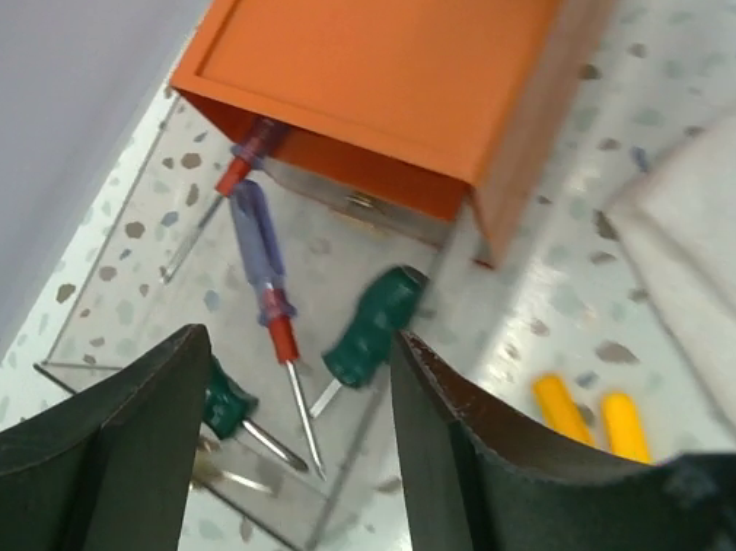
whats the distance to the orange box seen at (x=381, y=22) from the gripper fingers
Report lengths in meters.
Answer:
0.16 meters
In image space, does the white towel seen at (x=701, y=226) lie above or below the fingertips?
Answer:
above
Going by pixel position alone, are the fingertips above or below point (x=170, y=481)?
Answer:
above
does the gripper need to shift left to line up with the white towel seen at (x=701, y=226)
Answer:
no
